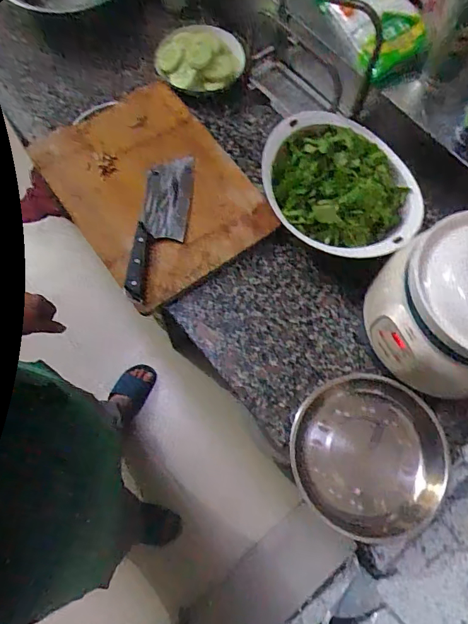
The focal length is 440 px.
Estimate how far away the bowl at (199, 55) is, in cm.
87.9
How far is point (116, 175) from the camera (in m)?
0.779
